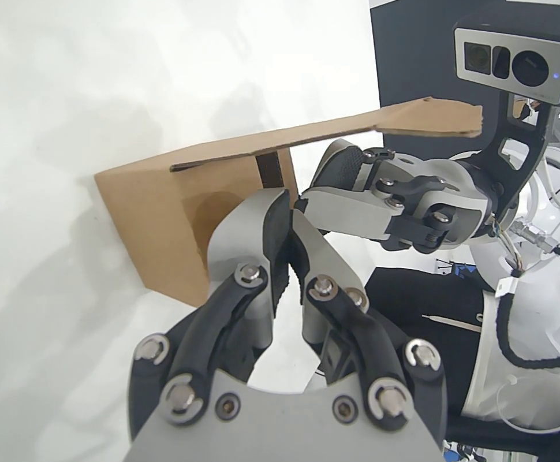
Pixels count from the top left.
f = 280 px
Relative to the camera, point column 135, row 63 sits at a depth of 171 mm.
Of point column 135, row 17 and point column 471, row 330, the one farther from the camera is point column 471, row 330.
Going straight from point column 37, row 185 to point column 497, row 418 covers 909 mm.
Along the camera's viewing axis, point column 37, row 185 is 140 mm out.
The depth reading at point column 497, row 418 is 607 mm.
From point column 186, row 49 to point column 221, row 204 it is 145 mm.
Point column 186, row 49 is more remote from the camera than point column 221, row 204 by 65 mm.
